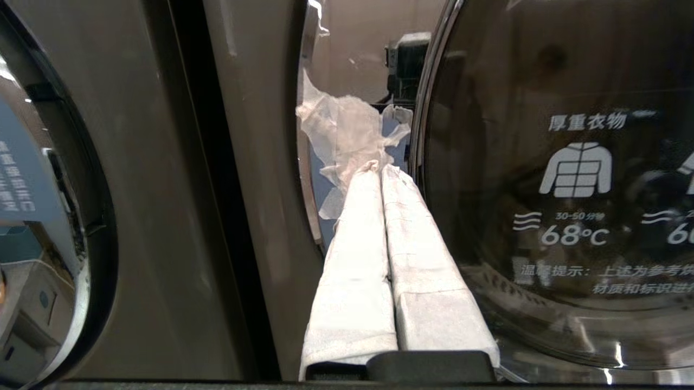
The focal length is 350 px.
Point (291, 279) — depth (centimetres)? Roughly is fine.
30

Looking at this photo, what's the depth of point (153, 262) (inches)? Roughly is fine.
12

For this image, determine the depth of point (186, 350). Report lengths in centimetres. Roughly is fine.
35

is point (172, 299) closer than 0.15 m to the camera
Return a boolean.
false

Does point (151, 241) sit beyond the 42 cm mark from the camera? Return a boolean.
false

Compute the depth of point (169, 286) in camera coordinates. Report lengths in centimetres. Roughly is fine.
32

